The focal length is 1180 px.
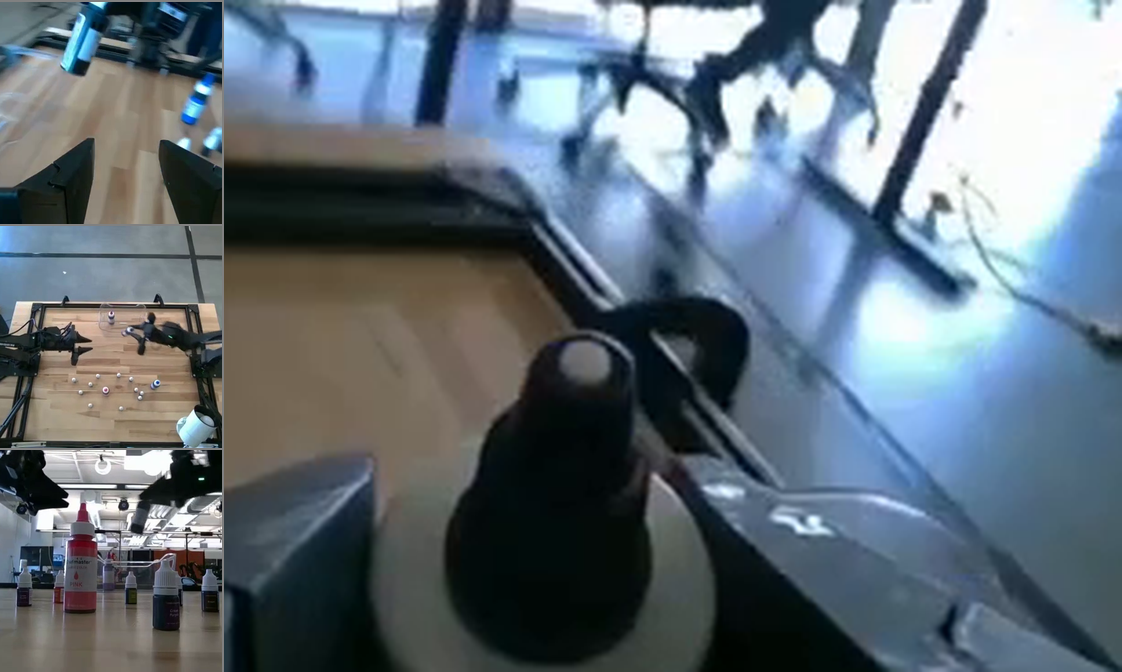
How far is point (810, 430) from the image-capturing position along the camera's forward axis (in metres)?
2.340

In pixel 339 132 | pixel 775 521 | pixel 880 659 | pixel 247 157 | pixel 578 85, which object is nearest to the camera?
pixel 880 659

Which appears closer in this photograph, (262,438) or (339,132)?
(262,438)

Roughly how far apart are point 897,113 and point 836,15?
347 mm

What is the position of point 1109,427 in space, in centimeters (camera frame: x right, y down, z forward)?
(88.9, 18.7, 271.4)

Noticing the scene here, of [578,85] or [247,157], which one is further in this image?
[578,85]

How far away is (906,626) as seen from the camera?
0.075m

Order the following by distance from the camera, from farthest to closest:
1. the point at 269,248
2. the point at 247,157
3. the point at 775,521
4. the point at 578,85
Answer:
1. the point at 578,85
2. the point at 247,157
3. the point at 269,248
4. the point at 775,521

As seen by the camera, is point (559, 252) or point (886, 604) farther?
point (559, 252)

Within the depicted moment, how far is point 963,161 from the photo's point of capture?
13.154ft

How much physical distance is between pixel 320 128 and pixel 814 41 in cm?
295.9

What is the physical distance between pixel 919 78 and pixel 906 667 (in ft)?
11.344

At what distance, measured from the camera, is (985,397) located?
104.89 inches

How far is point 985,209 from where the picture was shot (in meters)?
3.722

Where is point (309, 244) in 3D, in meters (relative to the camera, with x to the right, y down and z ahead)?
(-0.198, -0.050, 0.619)

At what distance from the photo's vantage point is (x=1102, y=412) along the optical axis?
109.27 inches

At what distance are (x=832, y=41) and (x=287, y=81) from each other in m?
1.606

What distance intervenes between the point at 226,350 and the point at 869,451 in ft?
6.240

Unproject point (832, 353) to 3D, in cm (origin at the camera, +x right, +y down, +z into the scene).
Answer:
(32.4, 3.6, 264.8)

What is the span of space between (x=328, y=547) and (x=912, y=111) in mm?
3341

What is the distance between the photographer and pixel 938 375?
270.5 centimetres

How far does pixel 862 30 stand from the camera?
137.32 inches

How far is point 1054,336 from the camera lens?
3.073m
